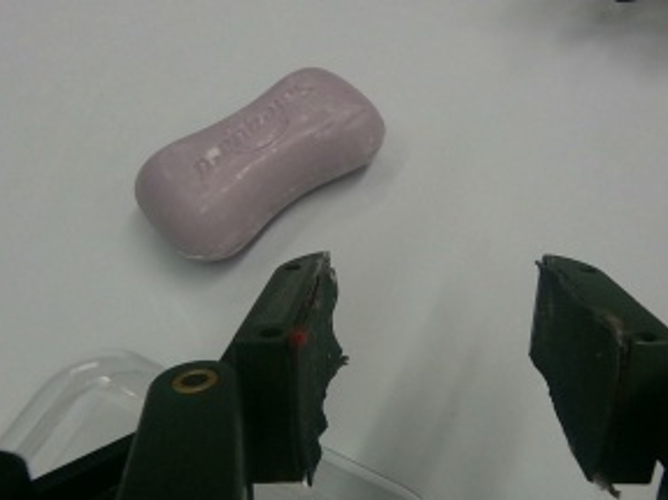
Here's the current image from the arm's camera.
Confirm or deny: the pink Safeguard soap bar is wider than 6.3cm.
A) Yes
B) No
Answer: B) No
Measure longest side of the pink Safeguard soap bar.
A) 19.5cm
B) 8.9cm
Answer: B) 8.9cm
